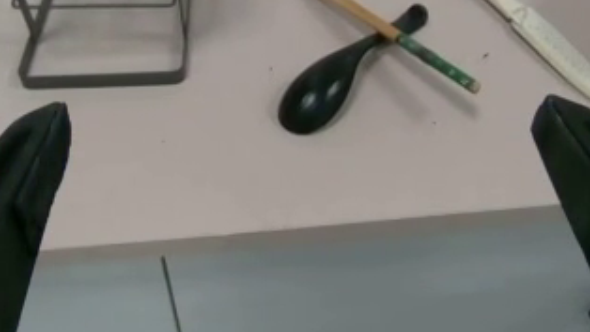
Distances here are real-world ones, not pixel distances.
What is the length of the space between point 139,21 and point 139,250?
0.686 feet

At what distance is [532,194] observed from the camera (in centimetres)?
36.6

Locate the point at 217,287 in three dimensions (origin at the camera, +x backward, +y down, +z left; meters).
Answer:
(-0.397, 0.079, 0.052)

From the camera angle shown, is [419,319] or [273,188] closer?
[273,188]

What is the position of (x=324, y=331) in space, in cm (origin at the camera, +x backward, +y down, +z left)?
(-47.1, 12.6, -2.1)

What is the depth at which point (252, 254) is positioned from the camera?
1.170ft

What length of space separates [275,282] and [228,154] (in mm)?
90

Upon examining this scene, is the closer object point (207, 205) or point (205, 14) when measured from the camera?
point (207, 205)

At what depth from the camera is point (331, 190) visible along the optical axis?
14.26 inches

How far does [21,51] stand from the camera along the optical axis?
0.443 m

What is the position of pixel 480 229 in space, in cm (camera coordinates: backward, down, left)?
(-37.3, 3.8, -10.9)

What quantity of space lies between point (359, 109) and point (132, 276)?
181 mm

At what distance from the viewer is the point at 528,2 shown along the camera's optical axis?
0.509 meters

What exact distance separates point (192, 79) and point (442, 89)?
0.173 meters

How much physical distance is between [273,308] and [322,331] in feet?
0.199

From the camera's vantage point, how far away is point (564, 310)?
1.664 ft

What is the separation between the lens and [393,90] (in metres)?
0.426

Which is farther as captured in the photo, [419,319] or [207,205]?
[419,319]

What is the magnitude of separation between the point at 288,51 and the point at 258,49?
0.022 metres

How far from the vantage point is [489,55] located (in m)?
0.459

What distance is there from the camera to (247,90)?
0.420m
